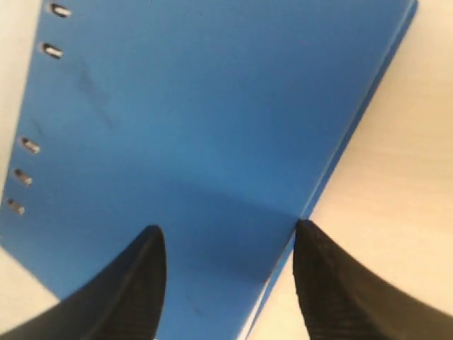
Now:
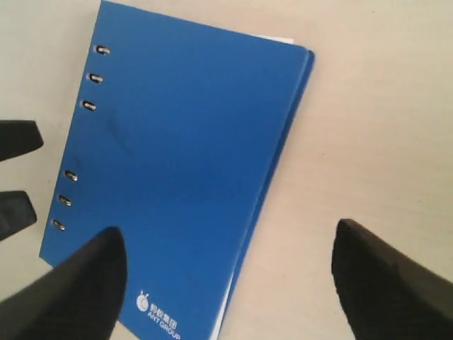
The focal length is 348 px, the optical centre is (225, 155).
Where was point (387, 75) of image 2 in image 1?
out of view
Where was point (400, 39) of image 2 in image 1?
out of view
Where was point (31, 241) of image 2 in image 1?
out of view
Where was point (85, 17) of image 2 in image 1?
out of view
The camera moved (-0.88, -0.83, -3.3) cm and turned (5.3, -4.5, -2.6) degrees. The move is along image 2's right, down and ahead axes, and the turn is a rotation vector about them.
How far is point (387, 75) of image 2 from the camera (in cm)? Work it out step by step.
In image 1: out of view, so can't triangulate
Depth ≈ 15.5 cm
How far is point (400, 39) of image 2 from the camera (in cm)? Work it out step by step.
In image 1: out of view, so can't triangulate
Depth ≈ 15.3 cm
